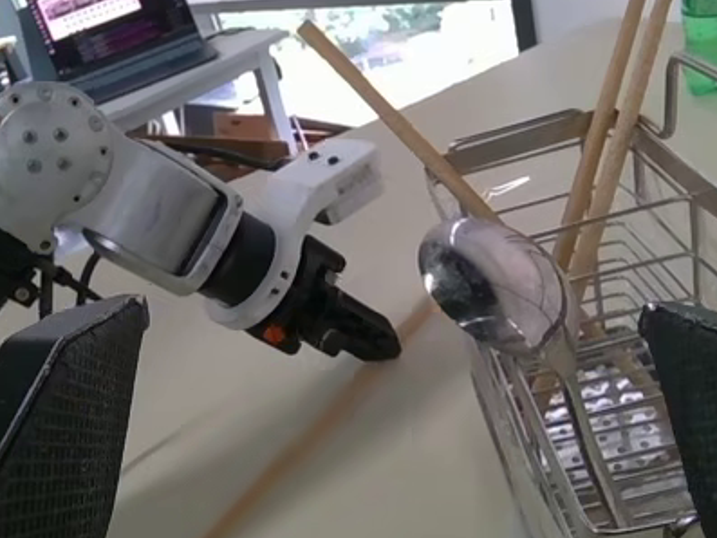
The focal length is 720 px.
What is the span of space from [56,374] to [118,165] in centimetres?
26.6

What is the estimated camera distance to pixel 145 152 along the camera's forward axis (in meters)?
0.323

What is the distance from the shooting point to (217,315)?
382 millimetres

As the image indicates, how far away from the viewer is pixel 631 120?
0.976 ft

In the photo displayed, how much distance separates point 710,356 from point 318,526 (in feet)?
0.957

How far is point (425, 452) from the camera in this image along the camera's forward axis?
0.374 m

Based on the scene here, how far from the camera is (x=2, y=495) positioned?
57 millimetres

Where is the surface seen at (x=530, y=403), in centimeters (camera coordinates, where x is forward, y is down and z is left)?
(19.8, 3.7, -4.6)

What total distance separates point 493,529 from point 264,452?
13.6cm

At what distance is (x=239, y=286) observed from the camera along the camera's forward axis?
366 millimetres

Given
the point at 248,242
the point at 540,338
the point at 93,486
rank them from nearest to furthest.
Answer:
the point at 93,486, the point at 540,338, the point at 248,242

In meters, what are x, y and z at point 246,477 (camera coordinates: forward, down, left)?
(0.386, 0.115, 0.062)

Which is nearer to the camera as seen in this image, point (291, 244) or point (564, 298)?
point (564, 298)

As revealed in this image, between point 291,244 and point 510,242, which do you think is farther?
point 291,244

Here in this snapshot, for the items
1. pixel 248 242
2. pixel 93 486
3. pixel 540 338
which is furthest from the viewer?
pixel 248 242

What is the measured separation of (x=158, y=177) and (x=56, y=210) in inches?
1.88

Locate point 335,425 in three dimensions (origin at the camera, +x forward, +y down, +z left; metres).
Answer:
(0.404, 0.089, 0.014)

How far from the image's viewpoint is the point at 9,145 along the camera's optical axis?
28.6cm

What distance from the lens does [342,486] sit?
0.367 m

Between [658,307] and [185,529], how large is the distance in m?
0.321

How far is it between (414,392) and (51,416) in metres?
0.356

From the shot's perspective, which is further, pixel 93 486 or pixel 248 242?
pixel 248 242

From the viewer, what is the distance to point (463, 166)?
11.48 inches
